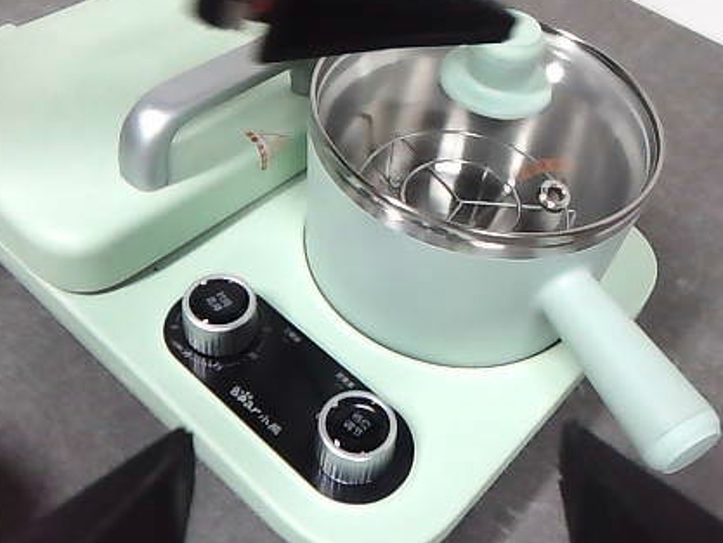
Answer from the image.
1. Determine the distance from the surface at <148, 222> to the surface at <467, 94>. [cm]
15.8
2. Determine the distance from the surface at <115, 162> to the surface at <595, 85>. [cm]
23.2
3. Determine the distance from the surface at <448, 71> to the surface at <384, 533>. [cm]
19.1
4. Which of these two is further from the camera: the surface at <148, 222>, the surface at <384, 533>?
surface at <148, 222>
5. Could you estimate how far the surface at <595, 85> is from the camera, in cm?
36.9
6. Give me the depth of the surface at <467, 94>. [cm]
32.1
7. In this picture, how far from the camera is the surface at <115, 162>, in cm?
37.9
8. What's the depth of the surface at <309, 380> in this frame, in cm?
35.0
